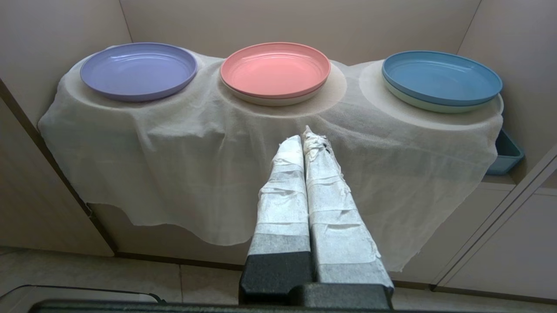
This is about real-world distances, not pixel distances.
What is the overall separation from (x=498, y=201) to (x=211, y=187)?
522mm

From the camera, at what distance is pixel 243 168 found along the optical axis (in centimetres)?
47.7

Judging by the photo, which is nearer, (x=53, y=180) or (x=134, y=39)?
(x=53, y=180)

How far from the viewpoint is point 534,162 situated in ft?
1.48

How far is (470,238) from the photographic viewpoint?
0.59 metres

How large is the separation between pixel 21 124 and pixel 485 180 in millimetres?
770

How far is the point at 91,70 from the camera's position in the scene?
0.51 meters

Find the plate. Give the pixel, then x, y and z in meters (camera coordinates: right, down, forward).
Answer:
(138, 69), at (-0.272, -0.172, 0.539)

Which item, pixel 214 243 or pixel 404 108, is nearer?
pixel 404 108

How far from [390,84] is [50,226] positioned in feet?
2.63

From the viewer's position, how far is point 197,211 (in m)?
0.51

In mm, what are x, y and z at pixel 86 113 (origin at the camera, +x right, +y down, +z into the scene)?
(-310, -73, 449)

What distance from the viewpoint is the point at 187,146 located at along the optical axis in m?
0.46

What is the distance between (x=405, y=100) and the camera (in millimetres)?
484

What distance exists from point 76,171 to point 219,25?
0.44 meters

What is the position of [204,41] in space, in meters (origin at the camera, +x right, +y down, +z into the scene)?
(-0.187, -0.292, 0.698)

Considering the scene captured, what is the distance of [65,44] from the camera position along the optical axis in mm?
512
